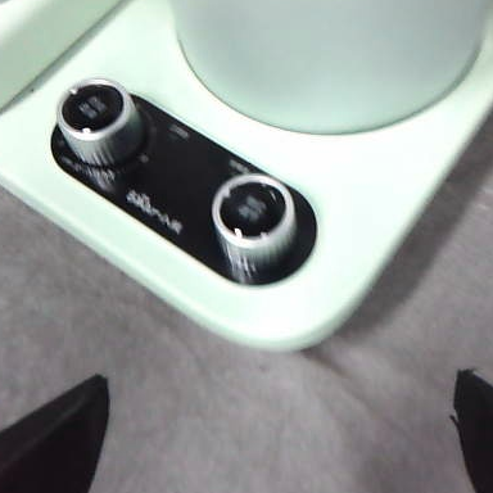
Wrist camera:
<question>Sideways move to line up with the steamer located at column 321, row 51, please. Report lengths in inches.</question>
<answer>0.6 inches right</answer>
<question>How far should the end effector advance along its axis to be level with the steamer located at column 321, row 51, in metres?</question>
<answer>around 0.129 metres</answer>
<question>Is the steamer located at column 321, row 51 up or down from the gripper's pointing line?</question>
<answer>up</answer>
